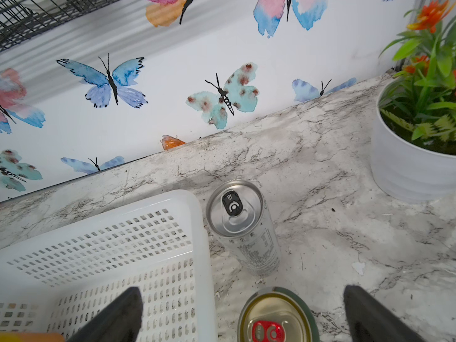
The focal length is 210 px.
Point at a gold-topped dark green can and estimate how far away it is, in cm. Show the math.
Location: (277, 329)
Edges: (237, 328), (317, 328)
Apparent size = 317 - 237 = 80 px
Actual size: about 6.0 cm
Depth = focal length * actual size / apparent size = 210 * 6.0 / 80 = 15.8 cm
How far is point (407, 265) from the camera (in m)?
0.250
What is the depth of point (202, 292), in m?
0.192
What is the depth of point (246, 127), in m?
0.453
